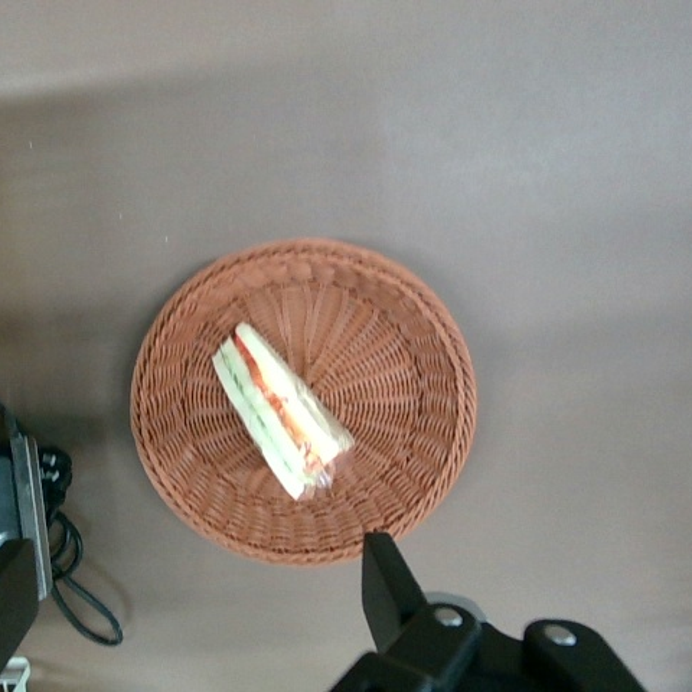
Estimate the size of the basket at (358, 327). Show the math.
Actual span ≈ 29.0 cm
Edges: (133, 402), (475, 402)
Apparent span = 475 - 133 = 342 px
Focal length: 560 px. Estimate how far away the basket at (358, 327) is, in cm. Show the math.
Distance from the camera = focal length × actual span / apparent span = 560 × 29.0 / 342 = 47.5 cm
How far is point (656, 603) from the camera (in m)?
0.578
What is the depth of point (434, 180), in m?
0.482
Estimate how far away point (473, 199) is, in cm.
48.5
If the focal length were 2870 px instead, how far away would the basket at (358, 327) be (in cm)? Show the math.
Distance from the camera = focal length × actual span / apparent span = 2870 × 29.0 / 342 = 243.4 cm
